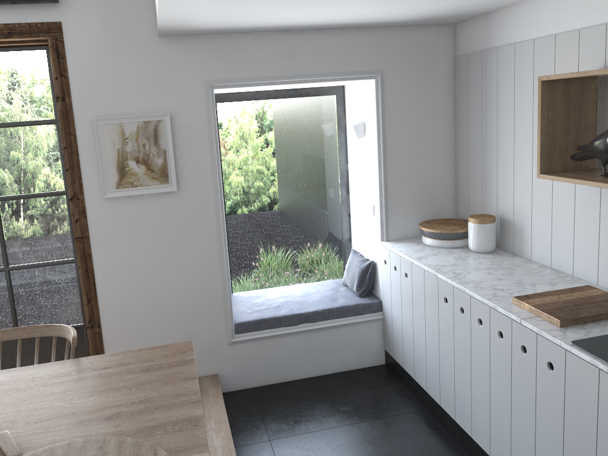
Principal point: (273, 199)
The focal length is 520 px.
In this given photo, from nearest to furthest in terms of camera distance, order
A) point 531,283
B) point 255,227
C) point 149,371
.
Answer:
1. point 149,371
2. point 531,283
3. point 255,227

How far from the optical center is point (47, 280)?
10.7ft

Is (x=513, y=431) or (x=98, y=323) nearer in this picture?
(x=513, y=431)

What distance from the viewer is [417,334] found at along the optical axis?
124 inches

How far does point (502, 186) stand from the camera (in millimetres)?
3113

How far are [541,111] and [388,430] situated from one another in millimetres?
1877

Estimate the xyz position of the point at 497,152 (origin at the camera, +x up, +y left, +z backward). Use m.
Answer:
(0.28, -1.33, -3.12)

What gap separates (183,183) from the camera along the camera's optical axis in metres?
3.22

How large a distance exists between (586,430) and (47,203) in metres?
2.95

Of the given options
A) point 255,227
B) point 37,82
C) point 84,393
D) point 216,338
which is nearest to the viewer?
point 84,393

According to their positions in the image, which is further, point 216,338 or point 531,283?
point 216,338

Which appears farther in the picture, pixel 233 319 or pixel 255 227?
pixel 255 227

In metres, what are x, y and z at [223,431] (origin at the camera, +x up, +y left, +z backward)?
(-1.24, 0.27, -2.81)

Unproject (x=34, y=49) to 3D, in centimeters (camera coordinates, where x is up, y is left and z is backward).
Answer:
(88, 140, -306)

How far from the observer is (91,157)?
3082 millimetres

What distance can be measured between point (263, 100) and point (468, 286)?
200 centimetres

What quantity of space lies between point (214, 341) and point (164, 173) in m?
1.14

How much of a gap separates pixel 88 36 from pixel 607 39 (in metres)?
2.62

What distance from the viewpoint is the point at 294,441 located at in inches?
115

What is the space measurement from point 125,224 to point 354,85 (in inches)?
72.8

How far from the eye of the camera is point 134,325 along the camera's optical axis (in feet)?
10.8

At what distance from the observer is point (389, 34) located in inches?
132

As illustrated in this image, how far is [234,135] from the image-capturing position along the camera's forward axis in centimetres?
384
